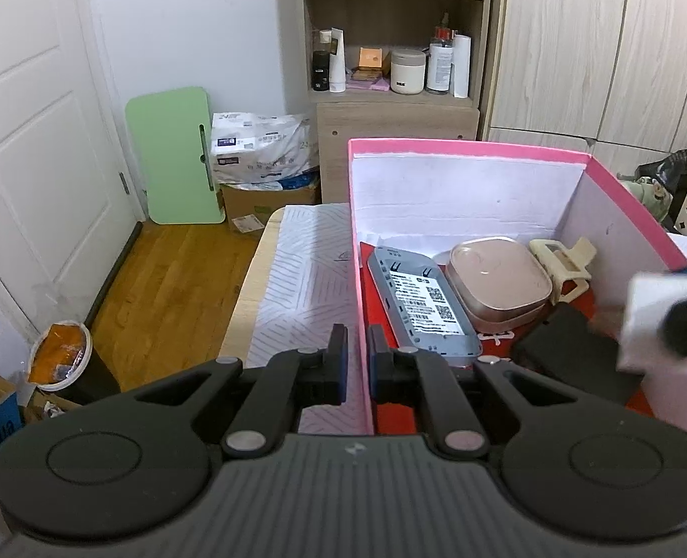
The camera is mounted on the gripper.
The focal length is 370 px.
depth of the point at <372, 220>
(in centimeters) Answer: 30.4 cm.
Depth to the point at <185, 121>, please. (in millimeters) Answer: 1307 mm.
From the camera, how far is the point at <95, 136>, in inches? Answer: 46.5 in.
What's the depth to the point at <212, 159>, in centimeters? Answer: 116.8 cm.
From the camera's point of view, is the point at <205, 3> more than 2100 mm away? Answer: No.
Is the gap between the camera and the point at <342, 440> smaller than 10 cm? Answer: Yes.
